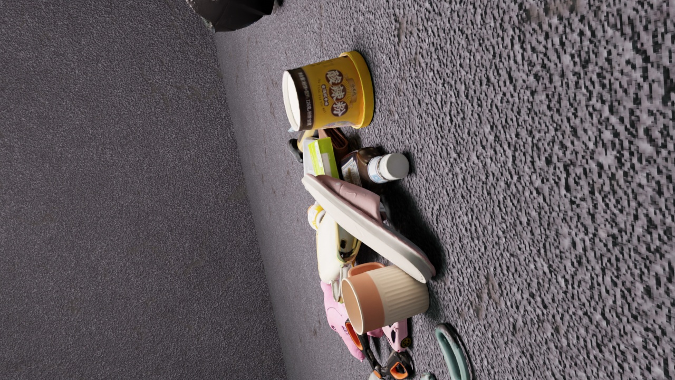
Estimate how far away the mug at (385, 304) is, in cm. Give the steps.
Edge pixels: (346, 310), (426, 283)
Physical span across the line of sight ≈ 12.5 cm
Span in pixels = √((426 − 346)² + (310 − 283)²) = 84 px
Focal length ≈ 480 px
Distance from the camera = focal length × physical span ÷ span in pixels = 480 × 12.5 ÷ 84 = 71.4 cm
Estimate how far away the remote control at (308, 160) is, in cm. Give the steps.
Edge pixels: (309, 136), (305, 177)
Physical span across the line of sight ≈ 8.6 cm
Span in pixels = √((309 − 305)² + (177 − 136)²) = 41 px
Distance from the camera = focal length × physical span ÷ span in pixels = 480 × 8.6 ÷ 41 = 100.7 cm
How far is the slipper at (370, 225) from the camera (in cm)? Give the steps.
Edge pixels: (304, 175), (435, 273)
Physical span across the line of sight ≈ 24.1 cm
Span in pixels = √((435 − 304)² + (273 − 175)²) = 164 px
Distance from the camera = focal length × physical span ÷ span in pixels = 480 × 24.1 ÷ 164 = 70.5 cm
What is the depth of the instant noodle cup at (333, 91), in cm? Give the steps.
Edge pixels: (282, 90), (373, 90)
Physical span across the line of sight ≈ 14.1 cm
Span in pixels = 373 − 282 = 91 px
Distance from the camera = focal length × physical span ÷ span in pixels = 480 × 14.1 ÷ 91 = 74.4 cm
